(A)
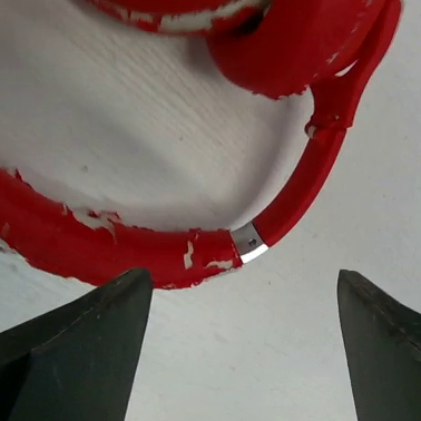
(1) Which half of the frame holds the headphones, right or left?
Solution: right
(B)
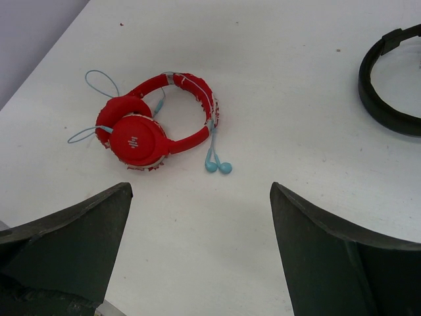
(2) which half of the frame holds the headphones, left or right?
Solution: left
